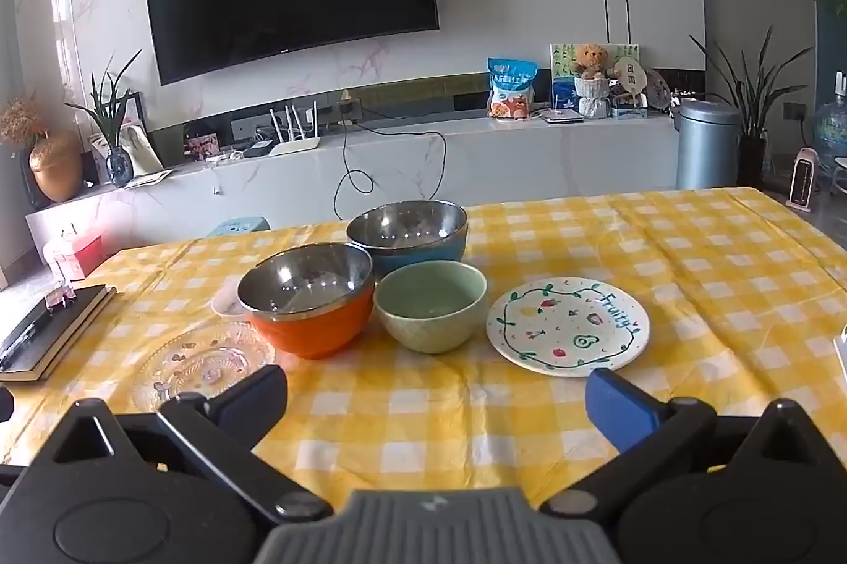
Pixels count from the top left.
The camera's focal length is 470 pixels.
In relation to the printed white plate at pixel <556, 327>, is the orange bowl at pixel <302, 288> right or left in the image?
Left

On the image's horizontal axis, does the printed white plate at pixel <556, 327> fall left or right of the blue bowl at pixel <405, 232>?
Right

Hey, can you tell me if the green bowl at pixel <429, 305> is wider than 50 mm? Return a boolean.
True

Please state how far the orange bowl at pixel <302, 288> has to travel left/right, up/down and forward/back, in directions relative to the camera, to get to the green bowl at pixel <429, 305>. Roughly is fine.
Right: 122 mm, down: 15 mm, back: 6 mm

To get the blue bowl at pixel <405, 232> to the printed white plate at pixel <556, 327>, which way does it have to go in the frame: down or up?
Down

